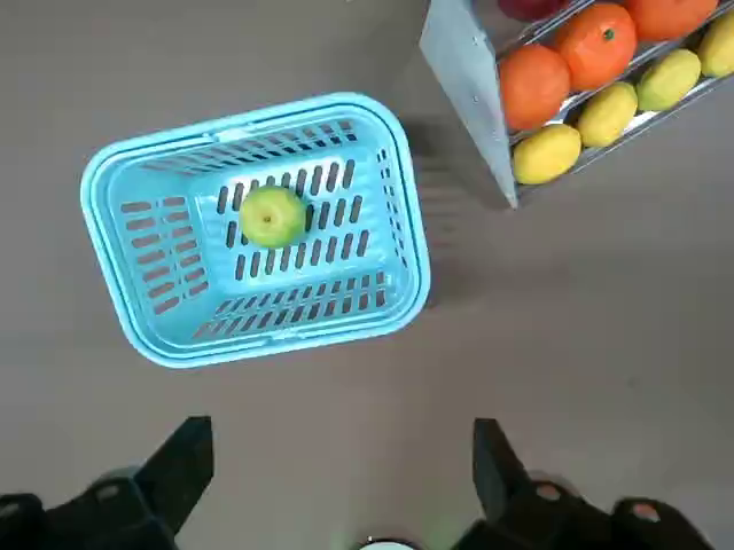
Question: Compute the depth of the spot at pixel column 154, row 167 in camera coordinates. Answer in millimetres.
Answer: 476 mm.

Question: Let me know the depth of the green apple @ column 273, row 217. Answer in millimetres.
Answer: 542 mm.

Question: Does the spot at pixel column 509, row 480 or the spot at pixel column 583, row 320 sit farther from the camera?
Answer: The spot at pixel column 583, row 320.

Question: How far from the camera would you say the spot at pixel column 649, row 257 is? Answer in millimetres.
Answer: 598 mm.

